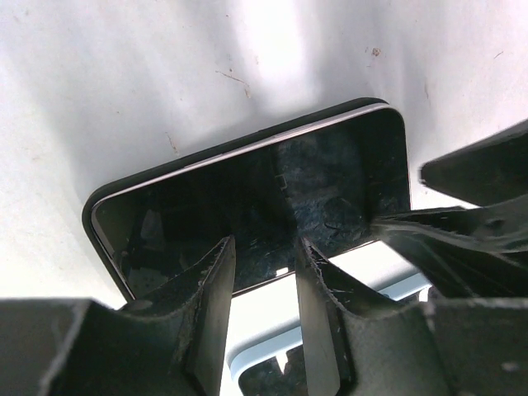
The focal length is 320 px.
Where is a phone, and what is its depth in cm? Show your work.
Location: (312, 176)
Opposite edges: (104, 262), (406, 157)
Span in pixels = √((406 - 104)² + (262 - 157)²) = 320 px
Actual span ≈ 15.1 cm
Distance = focal length · actual span / span in pixels = 320 · 15.1 / 320 = 15.1 cm
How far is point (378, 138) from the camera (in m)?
0.15
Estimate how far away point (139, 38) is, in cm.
12.6
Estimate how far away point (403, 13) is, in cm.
15.0
